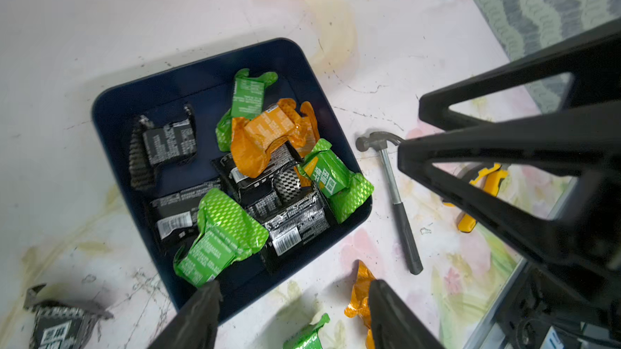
Prompt: Plotting raw top-origin pixel (x, y) centers on a standard y-up chart, which point sits nearer the chart's bottom, the orange packet seen at [358, 307] or the green packet seen at [232, 237]?
Response: the green packet

Prompt: Would moving the orange packet seen at [358, 307] a bit to the right, as the camera sees it, bring it sideways closer to the black packet seen at [174, 209]?
Response: no

Prompt: Should someone who says the orange packet seen at [358, 307] appears right of the gripper in the wrist camera view be corrected?
Response: no

Prompt: If the image is revealed gradually from the bottom up, which of the black packet seen at [174, 209] or the orange packet seen at [358, 307] appears last?
Response: the black packet

